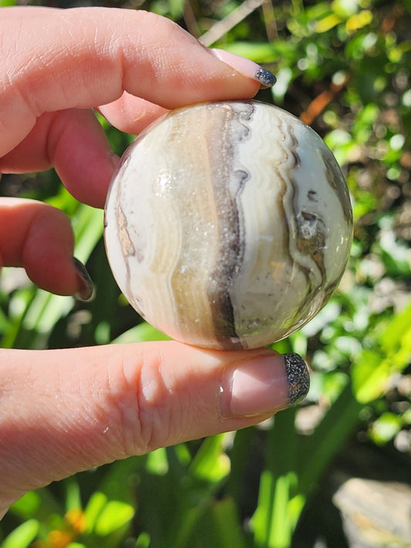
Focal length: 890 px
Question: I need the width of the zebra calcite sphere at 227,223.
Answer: ~5.0 cm

